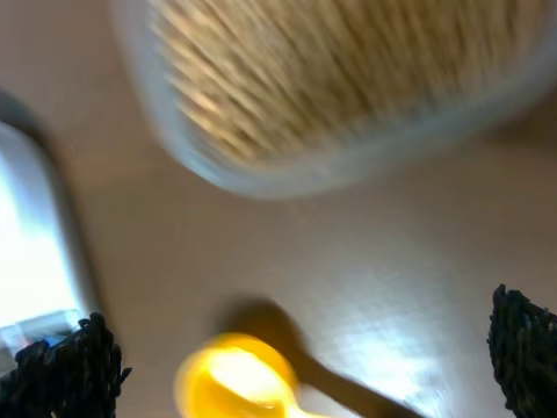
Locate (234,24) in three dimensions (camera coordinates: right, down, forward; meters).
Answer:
(-0.019, -0.079, 0.162)

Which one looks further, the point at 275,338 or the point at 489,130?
the point at 275,338

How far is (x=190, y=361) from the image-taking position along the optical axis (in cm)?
26.0

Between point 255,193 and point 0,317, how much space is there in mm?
232

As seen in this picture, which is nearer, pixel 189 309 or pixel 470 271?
pixel 470 271

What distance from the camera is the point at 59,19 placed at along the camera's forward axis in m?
0.274

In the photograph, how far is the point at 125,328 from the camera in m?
0.279

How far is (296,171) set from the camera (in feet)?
0.474

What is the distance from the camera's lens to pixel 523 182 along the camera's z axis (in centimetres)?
17.6

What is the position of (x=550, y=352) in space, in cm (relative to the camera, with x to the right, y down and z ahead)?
(5.3, 2.8, 7.1)

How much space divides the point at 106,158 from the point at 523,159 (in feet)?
0.847

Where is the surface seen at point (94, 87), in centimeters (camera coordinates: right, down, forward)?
(-13.0, -8.6, 26.8)

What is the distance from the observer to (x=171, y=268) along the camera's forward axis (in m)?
0.259

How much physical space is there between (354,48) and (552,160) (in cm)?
10.8

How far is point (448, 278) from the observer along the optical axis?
0.634ft

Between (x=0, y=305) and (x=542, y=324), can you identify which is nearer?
(x=542, y=324)

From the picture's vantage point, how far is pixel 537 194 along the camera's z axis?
17.4 cm

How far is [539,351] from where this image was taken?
0.245ft

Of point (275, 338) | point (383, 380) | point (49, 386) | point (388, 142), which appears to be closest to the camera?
point (49, 386)

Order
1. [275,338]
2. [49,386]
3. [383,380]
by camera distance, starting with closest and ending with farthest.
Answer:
[49,386] < [383,380] < [275,338]

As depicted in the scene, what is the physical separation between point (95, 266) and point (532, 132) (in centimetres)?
29.0

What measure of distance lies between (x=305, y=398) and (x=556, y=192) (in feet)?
0.586
